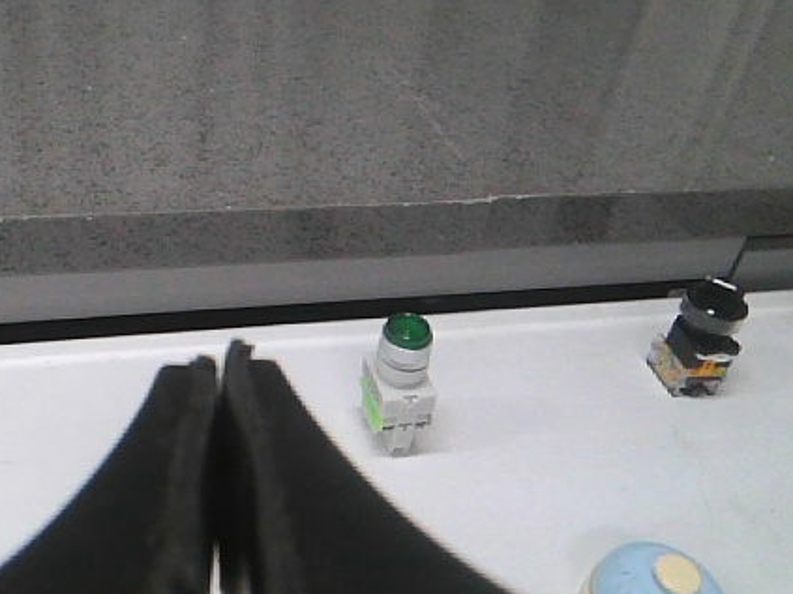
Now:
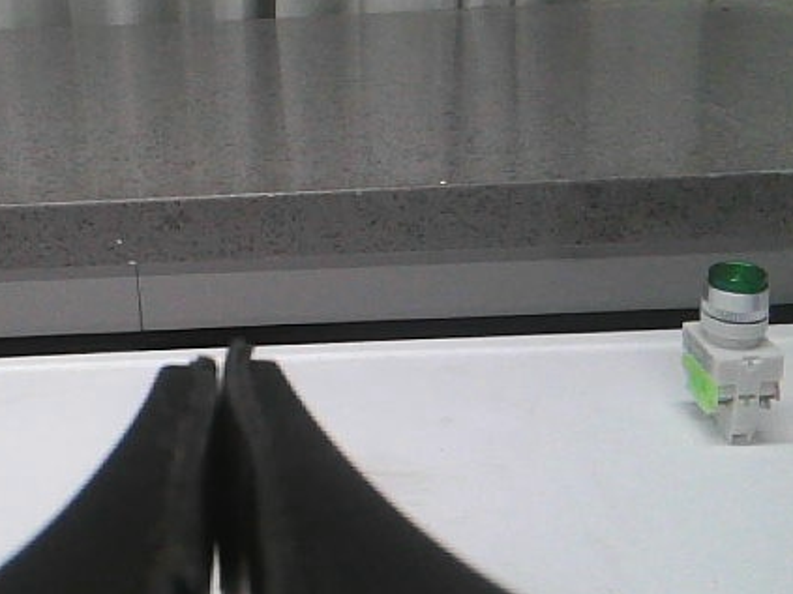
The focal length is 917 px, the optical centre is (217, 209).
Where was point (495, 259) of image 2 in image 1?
[216, 269]
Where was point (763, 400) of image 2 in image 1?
[419, 425]
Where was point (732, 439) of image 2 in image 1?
[392, 451]
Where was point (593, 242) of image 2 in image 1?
[302, 258]
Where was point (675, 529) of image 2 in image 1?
hidden
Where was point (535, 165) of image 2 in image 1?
[257, 183]
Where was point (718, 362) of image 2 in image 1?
[385, 400]
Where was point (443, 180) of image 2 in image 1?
[172, 201]
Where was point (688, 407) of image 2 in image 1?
[363, 415]
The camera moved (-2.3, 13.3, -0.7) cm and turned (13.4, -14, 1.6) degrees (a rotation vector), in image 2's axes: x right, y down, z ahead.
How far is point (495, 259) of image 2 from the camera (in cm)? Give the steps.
Same point in image 1: (216, 269)
Lens distortion: small
With the camera's turn undone = (216, 269) rotated by (-13.4, 14, -1.6) degrees = (456, 495)
Disparity in y = 495 - 259 = 236 px
Pixels from centre = 495 - 209 = 286 px
Depth = (focal length · move down - pixels from centre · move ahead) / disparity = (917 · 13.3 - 286 · (-0.7)) / 236 = (12196.1 - (-200.2)) / 236 = 12396.3 / 236 = 52.5 cm
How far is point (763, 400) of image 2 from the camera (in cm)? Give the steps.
Same point in image 1: (419, 425)
Lens distortion: small
With the camera's turn undone = (419, 425) rotated by (-13.4, 14, -1.6) degrees = (717, 695)
Disparity in y = 695 - 400 = 295 px
Pixels from centre = 695 - 209 = 486 px
Depth = (focal length · move down - pixels from centre · move ahead) / disparity = (917 · 13.3 - 486 · (-0.7)) / 295 = (12196.1 - (-340.2)) / 295 = 12536.3 / 295 = 42.5 cm
